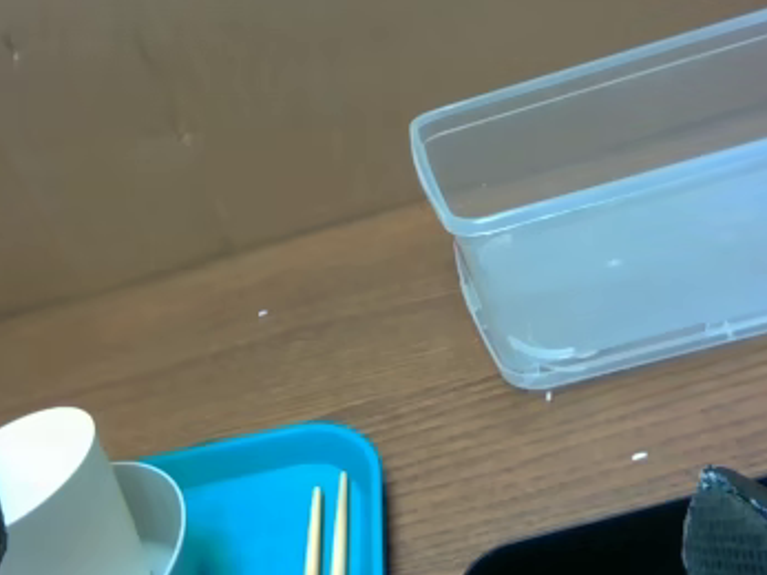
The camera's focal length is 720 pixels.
The left-right offset of the cup with respect to the end effector is 4.1 in left.
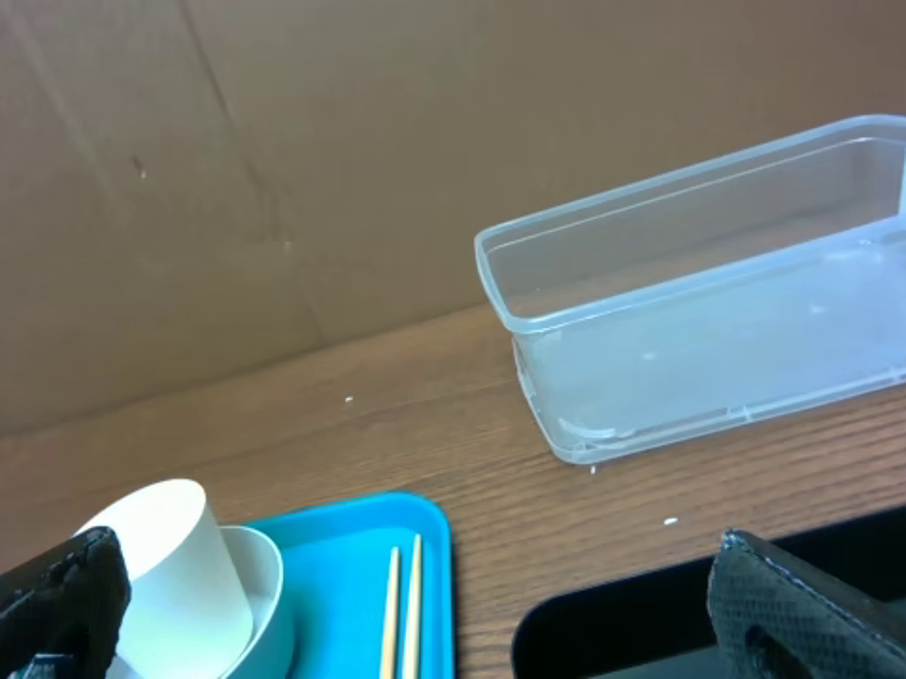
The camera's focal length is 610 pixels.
The left-right offset of the cup with respect to the end effector is 4.1 in left.
